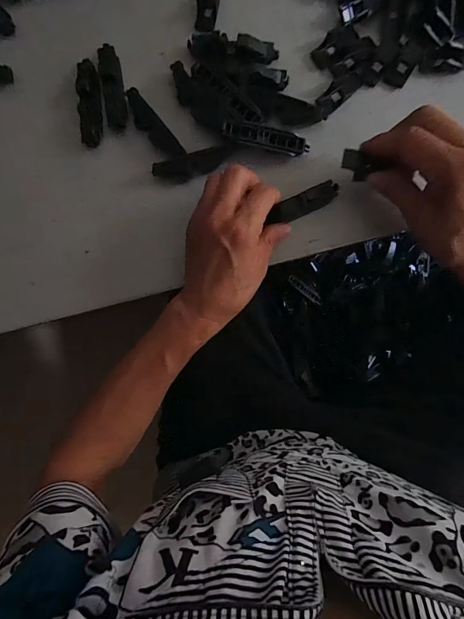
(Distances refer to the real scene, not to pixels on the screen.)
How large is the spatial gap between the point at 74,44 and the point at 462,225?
388 millimetres

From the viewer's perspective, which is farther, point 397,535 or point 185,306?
point 185,306

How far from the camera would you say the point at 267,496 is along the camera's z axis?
24.4 cm

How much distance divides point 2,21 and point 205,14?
201 mm

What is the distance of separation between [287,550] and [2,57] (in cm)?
48.7

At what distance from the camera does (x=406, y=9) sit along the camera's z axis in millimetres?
298

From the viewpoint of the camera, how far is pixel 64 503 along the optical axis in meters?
0.261

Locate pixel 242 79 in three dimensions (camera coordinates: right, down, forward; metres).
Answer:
(0.009, -0.207, 0.308)

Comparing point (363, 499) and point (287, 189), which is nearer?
point (363, 499)

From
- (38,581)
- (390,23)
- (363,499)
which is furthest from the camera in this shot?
(390,23)

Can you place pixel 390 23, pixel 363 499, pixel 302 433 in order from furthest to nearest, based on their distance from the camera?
1. pixel 302 433
2. pixel 390 23
3. pixel 363 499

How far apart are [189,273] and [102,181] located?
0.137m

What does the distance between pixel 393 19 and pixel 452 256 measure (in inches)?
8.75

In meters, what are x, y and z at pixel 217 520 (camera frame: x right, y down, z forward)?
(-0.010, 0.140, 0.228)

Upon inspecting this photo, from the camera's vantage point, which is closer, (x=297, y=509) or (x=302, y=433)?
(x=297, y=509)

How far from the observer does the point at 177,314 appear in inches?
11.52

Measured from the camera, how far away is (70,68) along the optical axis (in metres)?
0.338

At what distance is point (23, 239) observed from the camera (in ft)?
1.115

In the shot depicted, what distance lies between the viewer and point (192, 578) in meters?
0.192

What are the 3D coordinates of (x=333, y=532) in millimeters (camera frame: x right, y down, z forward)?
(66, 144, 221)

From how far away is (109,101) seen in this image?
324mm

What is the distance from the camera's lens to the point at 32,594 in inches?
7.89

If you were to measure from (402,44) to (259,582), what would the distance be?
0.424 metres
